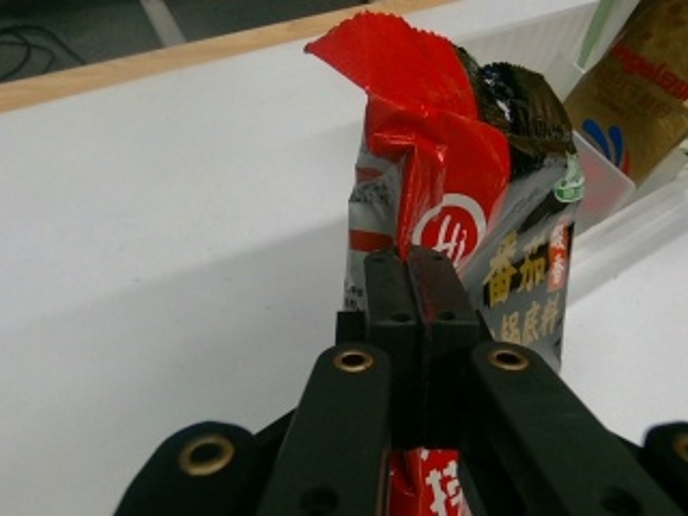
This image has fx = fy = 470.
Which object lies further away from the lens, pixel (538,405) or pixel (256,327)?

pixel (256,327)

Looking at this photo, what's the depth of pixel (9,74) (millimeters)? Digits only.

1330

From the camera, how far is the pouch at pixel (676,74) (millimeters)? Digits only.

275

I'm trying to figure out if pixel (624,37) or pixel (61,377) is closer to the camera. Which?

pixel (61,377)

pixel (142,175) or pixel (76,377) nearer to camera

pixel (76,377)

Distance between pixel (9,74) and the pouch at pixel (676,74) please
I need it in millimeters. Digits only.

1607

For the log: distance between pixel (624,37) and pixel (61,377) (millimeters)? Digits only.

391

